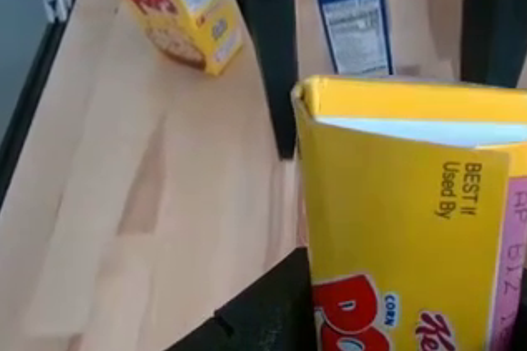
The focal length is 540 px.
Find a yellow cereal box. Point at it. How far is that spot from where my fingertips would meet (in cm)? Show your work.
Where the fingertips would meet: at (398, 267), depth: about 10.9 cm
Yellow cereal box: at (423, 150), depth: about 7.0 cm
Forward = object depth - fingertip depth = 7.0 - 10.9 = -3.9 cm
Right of the fingertips: about -0.1 cm
Down from the fingertips: about -2.2 cm
Distance = sqrt(forward^2 + right^2 + down^2) = sqrt((-3.9)^2 + (-0.1)^2 + (-2.2)^2) = 4.5 cm
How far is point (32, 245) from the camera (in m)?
0.40
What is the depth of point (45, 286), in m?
0.38
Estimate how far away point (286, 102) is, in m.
0.14
